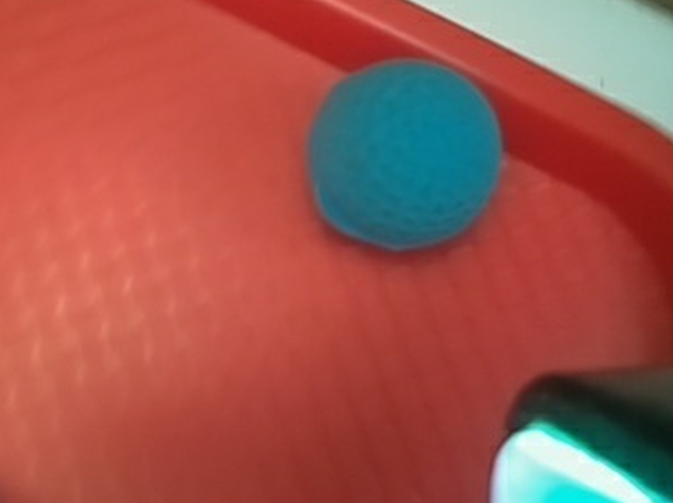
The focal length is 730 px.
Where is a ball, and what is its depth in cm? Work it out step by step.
Pixel: (402, 144)
Edge pixels: (311, 132), (497, 178)
Apparent span = sqrt((497 - 311)**2 + (178 - 132)**2) = 192 px
True span ~ 3.9 cm
Depth = focal length * true span / apparent span = 730 * 3.9 / 192 = 14.8 cm
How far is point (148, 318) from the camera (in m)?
0.165
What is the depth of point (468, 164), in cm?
14.3
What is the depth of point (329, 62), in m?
0.171
